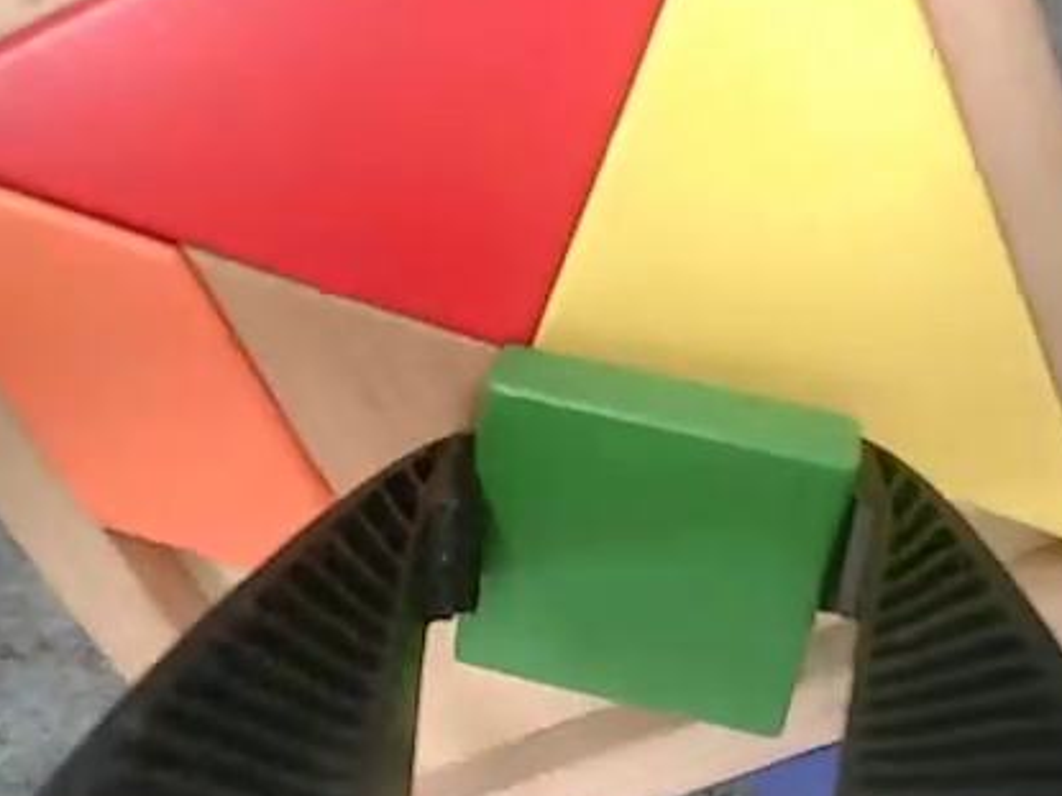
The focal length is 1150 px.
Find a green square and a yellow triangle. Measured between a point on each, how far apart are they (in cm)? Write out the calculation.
Green square: pixel (661, 538), depth ≈ 11.9 cm
Yellow triangle: pixel (815, 193), depth ≈ 12.0 cm
Offset in the image plane ≈ 3.9 cm
Depth offset = 12.0 - 11.9 = 0.1 cm
Distance = sqrt(offset in the image plane^2 + depth offset^2) = sqrt(3.9^2 + 0.1^2) = 3.9 cm
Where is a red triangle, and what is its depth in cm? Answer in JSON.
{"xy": [326, 88], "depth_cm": 11.6}
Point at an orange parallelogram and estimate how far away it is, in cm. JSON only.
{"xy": [70, 346], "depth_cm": 12.5}
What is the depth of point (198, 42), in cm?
11.5
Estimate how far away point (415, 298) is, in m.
0.124
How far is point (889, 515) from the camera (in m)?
0.110
